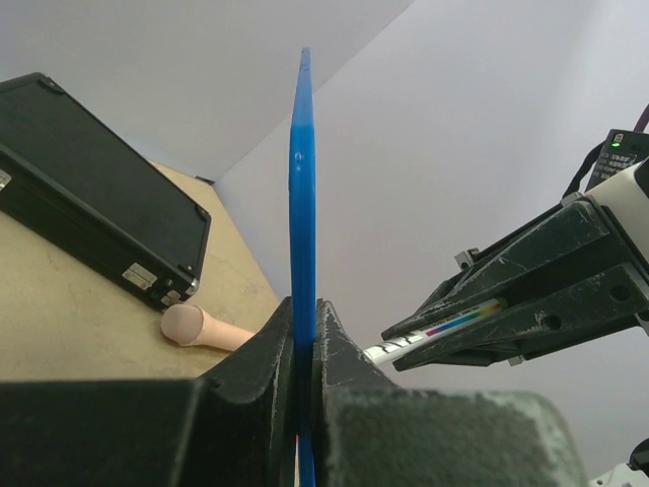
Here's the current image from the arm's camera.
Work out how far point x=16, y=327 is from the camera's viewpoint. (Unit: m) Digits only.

0.333

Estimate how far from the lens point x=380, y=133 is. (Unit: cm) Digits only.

82.8

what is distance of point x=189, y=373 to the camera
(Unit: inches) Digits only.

18.4

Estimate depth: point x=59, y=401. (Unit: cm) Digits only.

4.2

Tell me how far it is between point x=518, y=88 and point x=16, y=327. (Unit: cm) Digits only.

83.0

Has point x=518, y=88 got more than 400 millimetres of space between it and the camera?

Yep

